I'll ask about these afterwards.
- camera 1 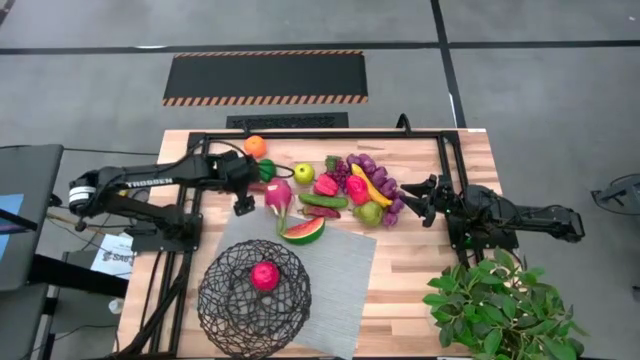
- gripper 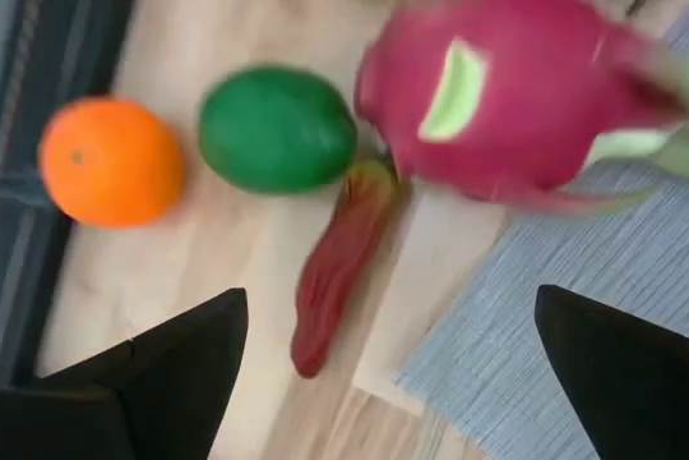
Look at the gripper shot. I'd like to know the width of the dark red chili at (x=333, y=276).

Approximately 29 mm

